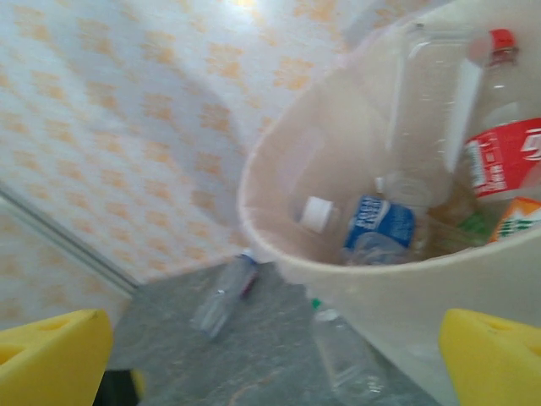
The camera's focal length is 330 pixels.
### From the camera, how far is the point at column 136, row 258?
Options: 84.8 centimeters | 140.4 centimeters
84.8 centimeters

### Depth estimate for the point at column 431, row 67, please.
Options: 19.7 centimeters | 30.1 centimeters
30.1 centimeters

### How far is the point at column 36, row 349 from me, looking through this camera?
Options: 4.1 centimeters | 6.8 centimeters
6.8 centimeters

### Report the depth value at the point at column 202, row 161.
Options: 12.4 centimeters | 57.9 centimeters | 26.8 centimeters | 5.7 centimeters
57.9 centimeters

### Tell me the distance from the camera to the point at column 208, row 166.
Options: 284.9 centimeters | 98.8 centimeters | 58.2 centimeters | 167.8 centimeters
58.2 centimeters

### Estimate the distance between the camera and the point at column 196, row 394.
Options: 52.9 centimeters | 106.7 centimeters
52.9 centimeters

